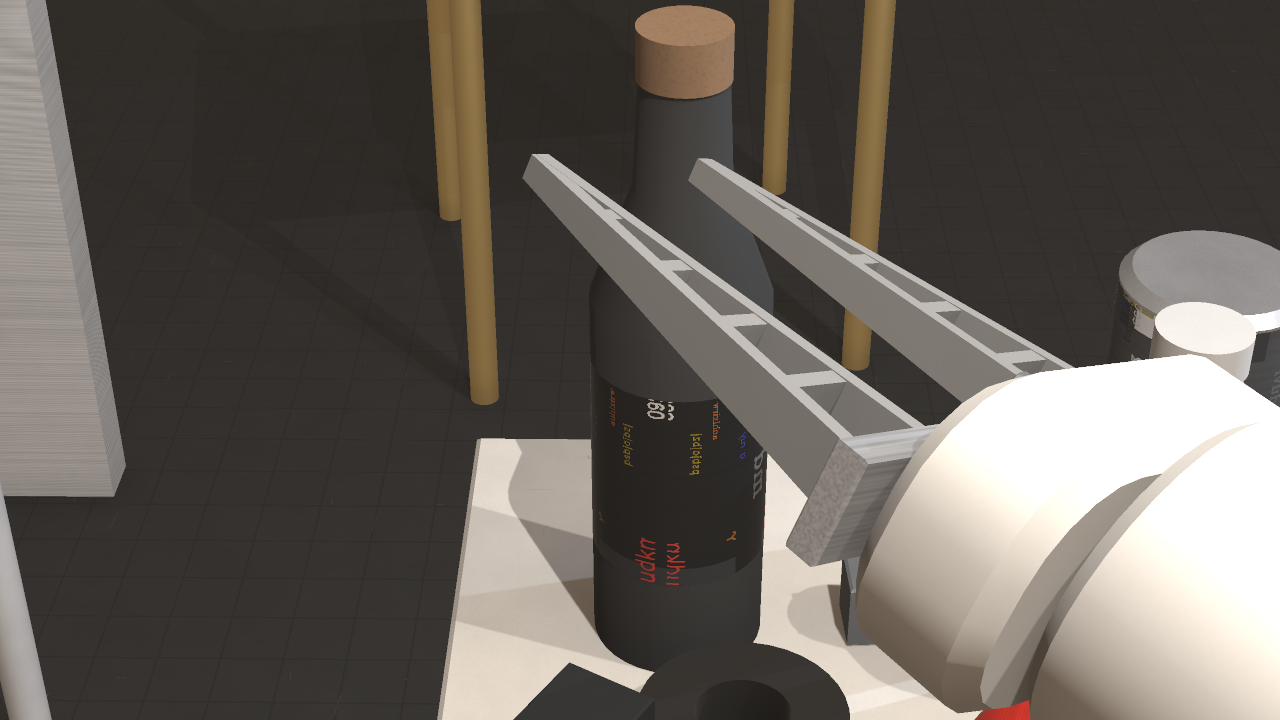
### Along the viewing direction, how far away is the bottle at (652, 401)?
641 millimeters

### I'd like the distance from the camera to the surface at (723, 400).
303 millimeters

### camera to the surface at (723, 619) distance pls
694 millimeters

